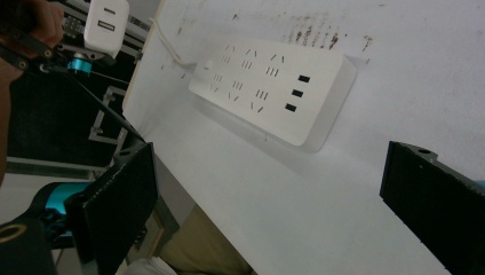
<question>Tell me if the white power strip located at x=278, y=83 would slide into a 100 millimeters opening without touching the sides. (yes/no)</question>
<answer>yes</answer>
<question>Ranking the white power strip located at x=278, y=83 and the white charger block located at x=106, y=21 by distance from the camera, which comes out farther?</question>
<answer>the white power strip</answer>
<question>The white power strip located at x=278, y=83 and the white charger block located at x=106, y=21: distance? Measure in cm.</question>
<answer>15.7 centimeters</answer>
